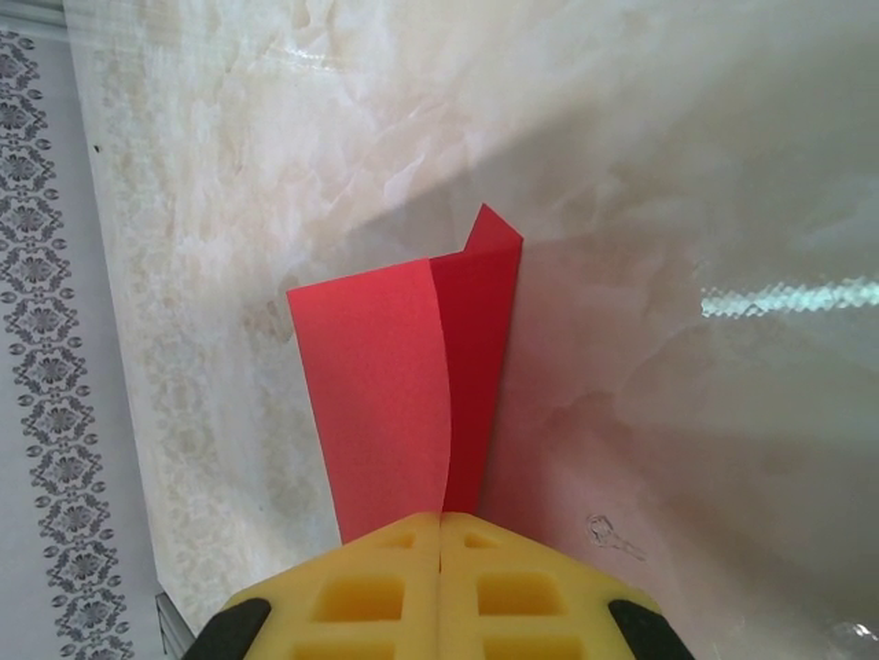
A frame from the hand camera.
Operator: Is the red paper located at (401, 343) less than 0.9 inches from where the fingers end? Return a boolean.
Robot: false
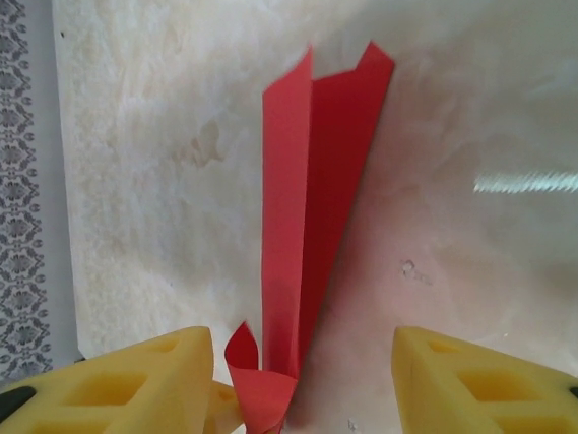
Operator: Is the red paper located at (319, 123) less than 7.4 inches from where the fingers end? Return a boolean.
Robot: true
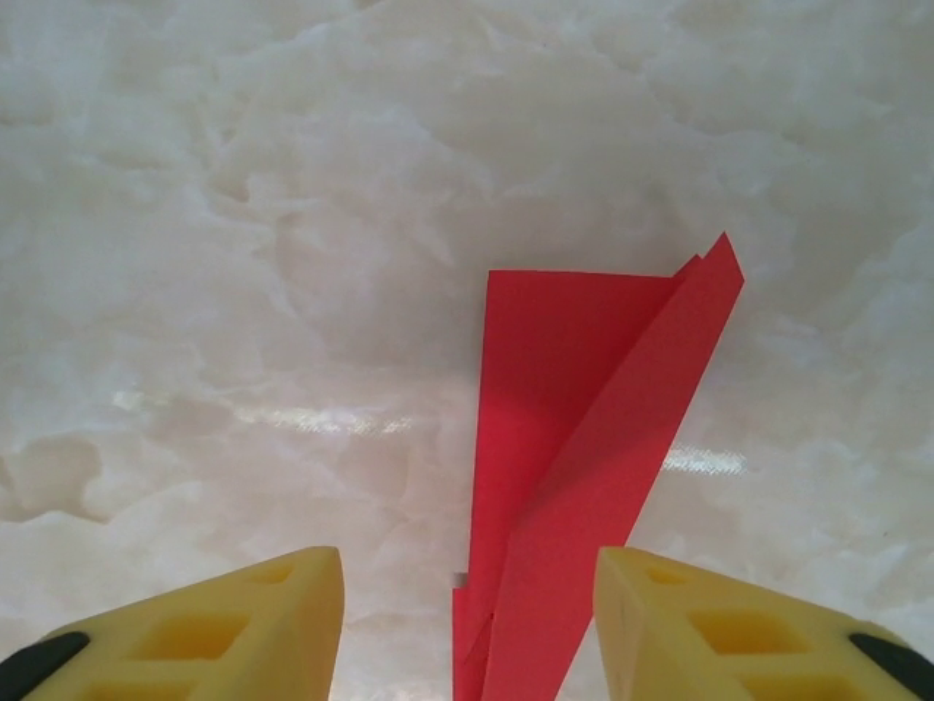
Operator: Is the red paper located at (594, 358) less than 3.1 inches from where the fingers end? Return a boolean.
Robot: false
